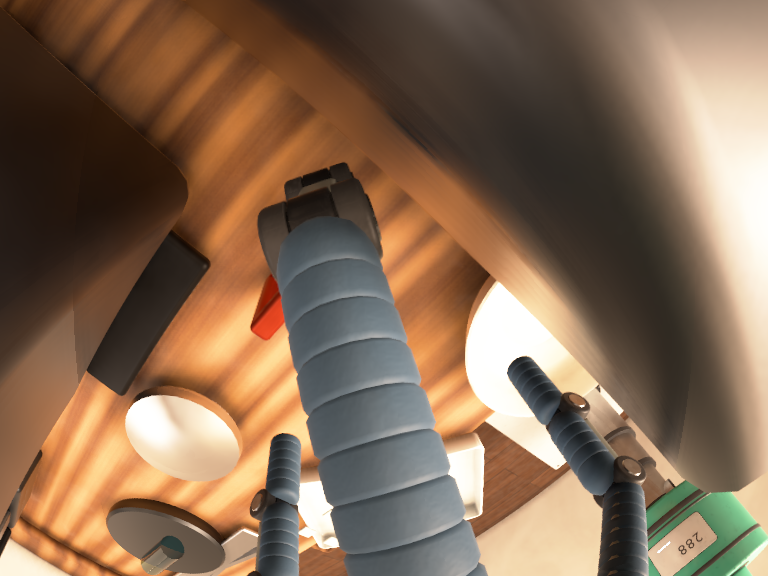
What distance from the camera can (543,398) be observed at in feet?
0.52

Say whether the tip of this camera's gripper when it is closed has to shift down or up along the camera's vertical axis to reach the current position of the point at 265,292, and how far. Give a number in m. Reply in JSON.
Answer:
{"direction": "up", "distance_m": 0.025}

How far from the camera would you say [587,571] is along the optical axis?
1.39 metres

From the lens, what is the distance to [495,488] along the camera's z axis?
1811mm

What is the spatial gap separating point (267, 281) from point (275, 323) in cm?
6.8

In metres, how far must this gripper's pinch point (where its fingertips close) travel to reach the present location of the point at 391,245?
0.16

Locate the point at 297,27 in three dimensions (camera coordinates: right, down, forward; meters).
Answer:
(-0.008, -0.025, 0.032)

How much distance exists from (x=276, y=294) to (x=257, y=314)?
0.02 m

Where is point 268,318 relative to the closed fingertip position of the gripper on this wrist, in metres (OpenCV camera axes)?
(-0.071, -0.009, 0.064)

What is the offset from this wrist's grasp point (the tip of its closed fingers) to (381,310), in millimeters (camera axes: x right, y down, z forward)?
(0, -25, -124)

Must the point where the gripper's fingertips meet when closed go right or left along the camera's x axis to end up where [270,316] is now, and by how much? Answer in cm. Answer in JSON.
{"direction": "left", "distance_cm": 7.0}

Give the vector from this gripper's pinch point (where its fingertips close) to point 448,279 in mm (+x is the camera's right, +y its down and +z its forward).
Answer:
(56, -35, 166)

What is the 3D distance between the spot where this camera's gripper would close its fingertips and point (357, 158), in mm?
171

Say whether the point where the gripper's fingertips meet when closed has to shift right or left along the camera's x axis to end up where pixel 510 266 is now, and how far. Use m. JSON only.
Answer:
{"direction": "right", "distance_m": 0.023}

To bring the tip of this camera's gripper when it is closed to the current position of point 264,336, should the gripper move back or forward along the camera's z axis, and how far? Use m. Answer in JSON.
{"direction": "forward", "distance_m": 0.068}

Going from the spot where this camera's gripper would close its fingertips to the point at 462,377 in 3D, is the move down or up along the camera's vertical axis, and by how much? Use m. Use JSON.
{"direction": "down", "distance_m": 0.062}

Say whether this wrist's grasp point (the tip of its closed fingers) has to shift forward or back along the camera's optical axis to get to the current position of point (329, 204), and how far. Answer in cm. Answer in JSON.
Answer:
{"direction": "back", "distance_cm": 11.5}

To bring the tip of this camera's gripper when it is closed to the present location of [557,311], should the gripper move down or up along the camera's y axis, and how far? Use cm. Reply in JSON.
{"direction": "up", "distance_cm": 2.4}

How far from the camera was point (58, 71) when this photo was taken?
180 mm

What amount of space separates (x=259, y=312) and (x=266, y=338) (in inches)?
0.68
